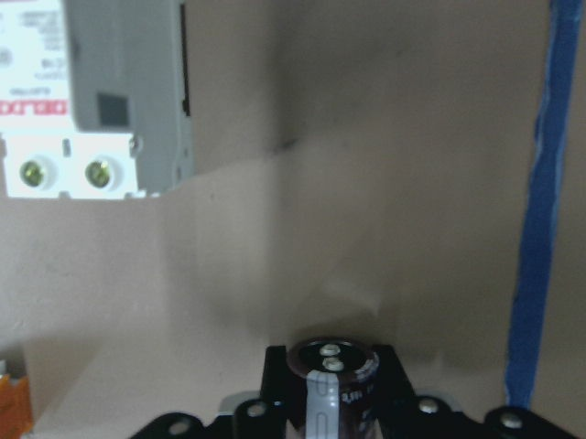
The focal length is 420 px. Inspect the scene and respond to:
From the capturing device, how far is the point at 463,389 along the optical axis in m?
0.154

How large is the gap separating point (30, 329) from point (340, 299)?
12.0cm

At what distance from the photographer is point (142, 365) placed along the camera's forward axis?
162mm

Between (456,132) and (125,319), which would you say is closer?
(456,132)

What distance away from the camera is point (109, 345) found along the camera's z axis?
162 millimetres

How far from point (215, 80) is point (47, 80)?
0.223 feet

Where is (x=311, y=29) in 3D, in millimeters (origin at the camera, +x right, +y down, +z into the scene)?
(5, -60, 134)

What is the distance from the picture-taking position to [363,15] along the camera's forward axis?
0.434 feet

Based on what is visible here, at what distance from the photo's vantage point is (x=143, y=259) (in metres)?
0.154

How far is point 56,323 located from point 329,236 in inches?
4.33

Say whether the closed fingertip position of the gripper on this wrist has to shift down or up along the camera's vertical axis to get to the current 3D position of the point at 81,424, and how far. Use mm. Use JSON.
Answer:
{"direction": "down", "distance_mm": 25}

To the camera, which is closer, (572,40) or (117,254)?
(572,40)

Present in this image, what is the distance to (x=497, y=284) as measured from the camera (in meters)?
0.145

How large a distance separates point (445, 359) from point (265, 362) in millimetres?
65

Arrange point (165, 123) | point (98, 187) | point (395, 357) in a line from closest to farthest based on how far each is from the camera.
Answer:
point (98, 187) → point (165, 123) → point (395, 357)

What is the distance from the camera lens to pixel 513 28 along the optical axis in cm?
13.0

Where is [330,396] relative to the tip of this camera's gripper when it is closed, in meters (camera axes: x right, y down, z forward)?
(-0.002, -0.007, -0.038)

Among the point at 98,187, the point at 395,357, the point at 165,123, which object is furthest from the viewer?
the point at 395,357

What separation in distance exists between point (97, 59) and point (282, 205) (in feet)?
0.246

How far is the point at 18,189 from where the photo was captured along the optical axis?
0.102 m

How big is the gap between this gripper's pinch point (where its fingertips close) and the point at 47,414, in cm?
11.5

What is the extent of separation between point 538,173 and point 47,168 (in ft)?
0.465

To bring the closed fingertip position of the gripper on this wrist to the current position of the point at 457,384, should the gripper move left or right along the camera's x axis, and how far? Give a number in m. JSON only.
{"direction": "right", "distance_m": 0.046}

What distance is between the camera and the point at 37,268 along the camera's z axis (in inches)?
6.23

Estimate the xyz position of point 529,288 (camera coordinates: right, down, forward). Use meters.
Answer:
(0.079, 0.024, 0.144)

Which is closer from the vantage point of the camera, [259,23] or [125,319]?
[259,23]

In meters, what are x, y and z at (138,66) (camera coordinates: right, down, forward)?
(-0.038, -0.037, 0.103)
